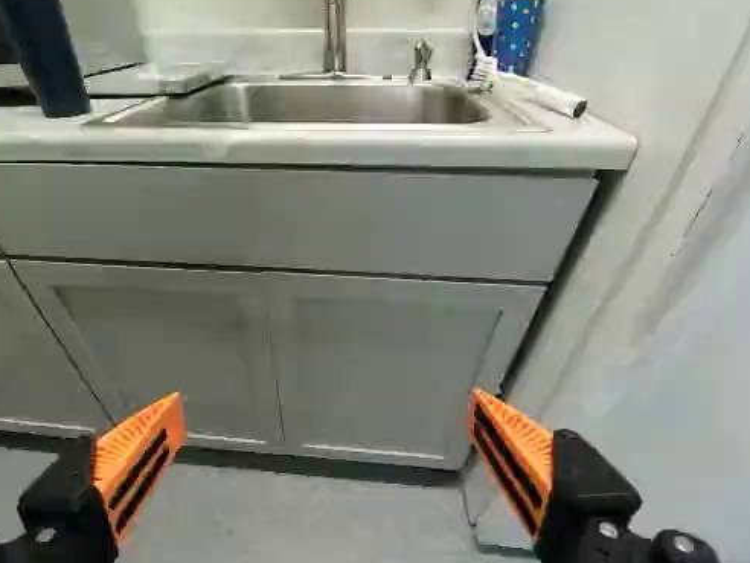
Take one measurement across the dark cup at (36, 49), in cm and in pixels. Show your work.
Physical size ≈ 7.6 cm
Endpoints: (17, 55), (70, 39)
Apparent size = √((70 − 17)² + (55 − 39)²) = 55 px
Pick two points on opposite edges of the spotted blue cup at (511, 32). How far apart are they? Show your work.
Physical size ≈ 8.5 cm
Endpoints: (496, 30), (539, 36)
Apparent size = √((539 − 496)² + (36 − 30)²) = 43 px
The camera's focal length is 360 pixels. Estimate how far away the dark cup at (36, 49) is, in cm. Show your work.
Distance = focal length × physical size ÷ apparent size = 360 × 7.6 ÷ 55 = 49.7 cm
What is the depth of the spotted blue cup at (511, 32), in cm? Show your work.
Distance = focal length × physical size ÷ apparent size = 360 × 8.5 ÷ 43 = 71.2 cm
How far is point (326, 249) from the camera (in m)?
0.564
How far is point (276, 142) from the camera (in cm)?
47.1
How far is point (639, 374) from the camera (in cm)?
47.7
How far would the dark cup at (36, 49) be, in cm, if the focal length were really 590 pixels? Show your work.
Distance = focal length × physical size ÷ apparent size = 590 × 7.6 ÷ 55 = 81.5 cm
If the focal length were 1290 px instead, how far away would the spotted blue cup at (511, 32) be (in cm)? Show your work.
Distance = focal length × physical size ÷ apparent size = 1290 × 8.5 ÷ 43 = 255.0 cm
